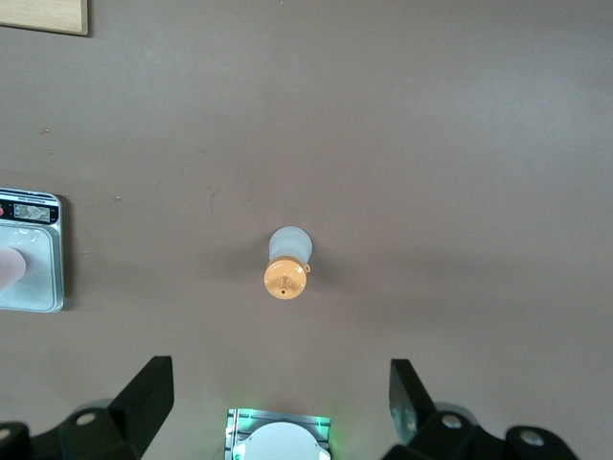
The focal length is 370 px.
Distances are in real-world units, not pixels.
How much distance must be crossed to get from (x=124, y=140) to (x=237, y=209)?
204mm

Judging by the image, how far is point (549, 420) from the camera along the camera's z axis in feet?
2.314

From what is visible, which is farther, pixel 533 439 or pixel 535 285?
pixel 535 285

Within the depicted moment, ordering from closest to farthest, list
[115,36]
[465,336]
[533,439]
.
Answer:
[533,439] < [115,36] < [465,336]

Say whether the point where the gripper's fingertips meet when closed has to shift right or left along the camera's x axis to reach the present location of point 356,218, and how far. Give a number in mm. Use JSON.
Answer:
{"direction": "right", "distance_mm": 89}

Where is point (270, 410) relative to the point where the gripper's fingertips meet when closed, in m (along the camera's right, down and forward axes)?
(-0.062, 0.278, 0.534)

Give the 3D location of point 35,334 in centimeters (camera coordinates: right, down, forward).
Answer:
(-48.9, 18.4, 65.7)

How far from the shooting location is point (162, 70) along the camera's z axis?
1.819 feet

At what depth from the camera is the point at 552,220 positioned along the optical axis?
613mm

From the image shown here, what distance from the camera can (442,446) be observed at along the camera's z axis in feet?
0.309

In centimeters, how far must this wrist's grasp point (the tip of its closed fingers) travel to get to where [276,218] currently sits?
45.5

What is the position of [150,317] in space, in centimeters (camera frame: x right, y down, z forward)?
(-27.9, 15.1, 65.0)

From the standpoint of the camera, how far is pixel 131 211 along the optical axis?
1.986ft

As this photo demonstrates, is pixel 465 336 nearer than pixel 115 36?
No

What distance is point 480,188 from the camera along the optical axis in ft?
1.967

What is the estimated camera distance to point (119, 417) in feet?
0.371

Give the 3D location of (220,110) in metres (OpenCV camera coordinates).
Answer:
(-0.136, -0.186, 0.569)

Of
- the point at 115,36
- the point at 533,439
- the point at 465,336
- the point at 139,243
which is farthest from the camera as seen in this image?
the point at 465,336

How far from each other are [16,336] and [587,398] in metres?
1.057

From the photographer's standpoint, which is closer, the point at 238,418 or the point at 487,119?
the point at 487,119

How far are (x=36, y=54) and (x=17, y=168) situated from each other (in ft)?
0.585

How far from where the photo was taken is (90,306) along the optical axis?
645 mm

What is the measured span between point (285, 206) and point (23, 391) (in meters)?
0.603

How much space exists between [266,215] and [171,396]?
0.461m

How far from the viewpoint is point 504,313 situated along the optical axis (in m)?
0.652

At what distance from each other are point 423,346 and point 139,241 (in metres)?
0.529

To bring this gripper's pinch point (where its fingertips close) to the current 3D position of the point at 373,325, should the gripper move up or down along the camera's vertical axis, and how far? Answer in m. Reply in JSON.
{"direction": "down", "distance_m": 0.106}
